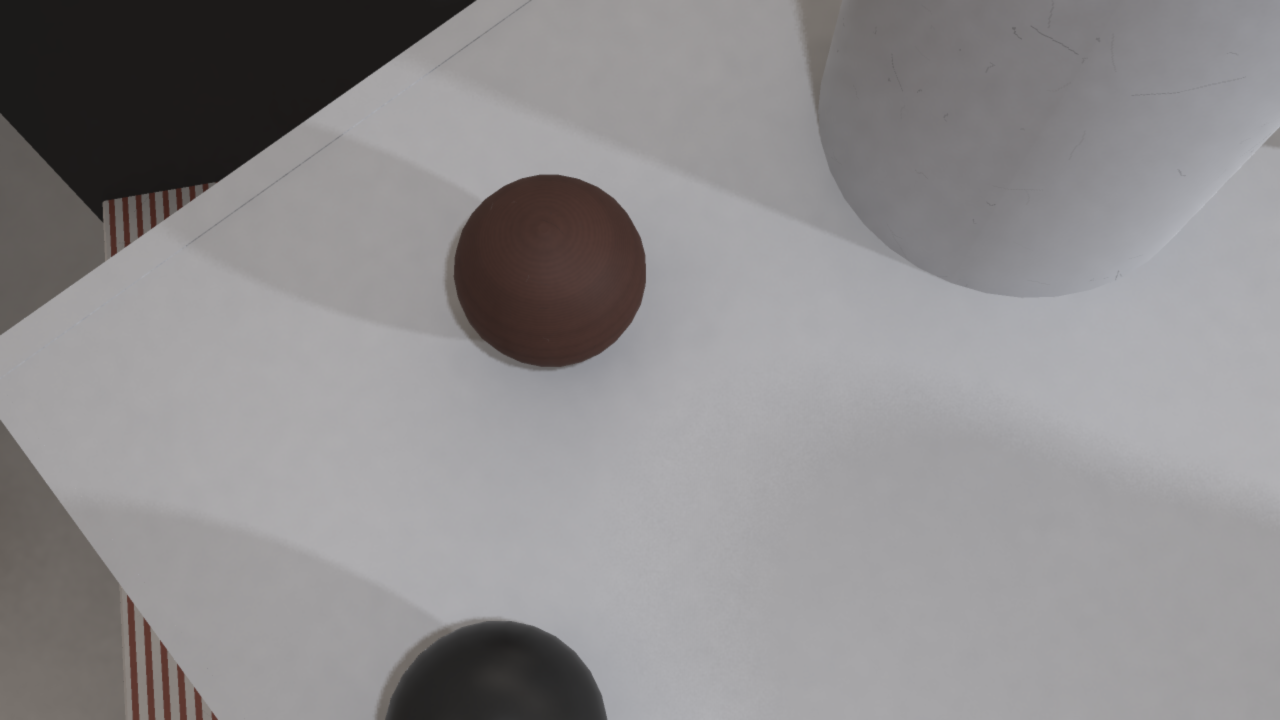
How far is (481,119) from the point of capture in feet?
0.93

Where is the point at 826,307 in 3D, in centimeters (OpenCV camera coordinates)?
(4.2, -1.2, 26.7)

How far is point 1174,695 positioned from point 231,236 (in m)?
0.22

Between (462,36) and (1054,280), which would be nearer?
(1054,280)

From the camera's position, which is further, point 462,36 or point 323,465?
point 462,36

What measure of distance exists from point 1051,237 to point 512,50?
134 mm

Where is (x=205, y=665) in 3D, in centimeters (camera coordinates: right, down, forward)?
(-8.7, 6.1, 24.0)

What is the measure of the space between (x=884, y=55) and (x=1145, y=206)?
5.8 centimetres

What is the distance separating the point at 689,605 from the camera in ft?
0.80

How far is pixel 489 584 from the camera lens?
245 millimetres

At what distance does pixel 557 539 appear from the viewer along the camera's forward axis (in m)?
0.25

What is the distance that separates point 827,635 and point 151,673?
538 mm

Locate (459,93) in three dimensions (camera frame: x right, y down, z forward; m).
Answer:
(-0.043, -0.064, 0.285)

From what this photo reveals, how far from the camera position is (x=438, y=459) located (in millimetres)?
254

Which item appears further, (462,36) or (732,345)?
(462,36)

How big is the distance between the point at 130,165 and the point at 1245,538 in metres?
0.67

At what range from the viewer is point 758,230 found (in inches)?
10.75

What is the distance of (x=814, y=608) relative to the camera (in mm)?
244

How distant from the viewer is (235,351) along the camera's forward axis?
26.3 cm

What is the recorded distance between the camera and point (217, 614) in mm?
243

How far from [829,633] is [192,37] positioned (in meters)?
0.53
